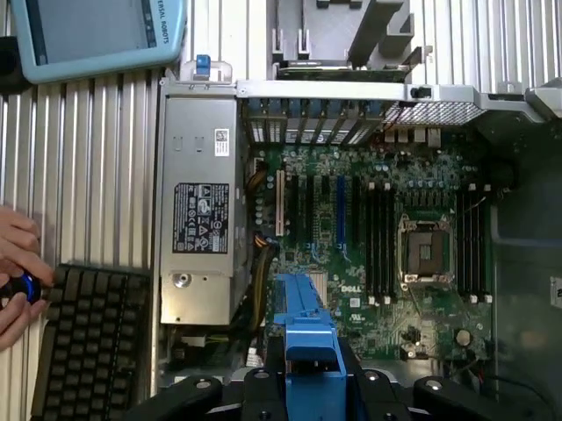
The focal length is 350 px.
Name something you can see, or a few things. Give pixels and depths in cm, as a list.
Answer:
- motherboard (378, 238): 46.4 cm

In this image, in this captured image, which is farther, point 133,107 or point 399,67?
point 133,107

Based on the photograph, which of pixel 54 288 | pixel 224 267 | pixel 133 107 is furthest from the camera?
pixel 133 107

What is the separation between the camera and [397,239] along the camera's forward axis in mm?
465

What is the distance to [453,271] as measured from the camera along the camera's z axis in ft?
1.52

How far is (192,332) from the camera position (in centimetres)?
37.5

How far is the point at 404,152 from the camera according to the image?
1.538 feet

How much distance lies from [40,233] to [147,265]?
0.508ft

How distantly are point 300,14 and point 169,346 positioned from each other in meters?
0.46

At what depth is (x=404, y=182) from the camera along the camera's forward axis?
0.47 meters

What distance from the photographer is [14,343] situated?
44.6cm

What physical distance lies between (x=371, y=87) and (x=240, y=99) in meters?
0.12

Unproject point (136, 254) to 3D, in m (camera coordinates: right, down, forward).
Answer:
(-0.199, 0.056, 0.476)

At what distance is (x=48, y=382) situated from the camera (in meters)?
0.44

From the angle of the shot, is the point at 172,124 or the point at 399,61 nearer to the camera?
the point at 172,124

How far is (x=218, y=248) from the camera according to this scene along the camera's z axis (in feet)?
1.03

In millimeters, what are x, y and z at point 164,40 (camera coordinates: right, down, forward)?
(-154, -232, 457)

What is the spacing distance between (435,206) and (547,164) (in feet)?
0.44
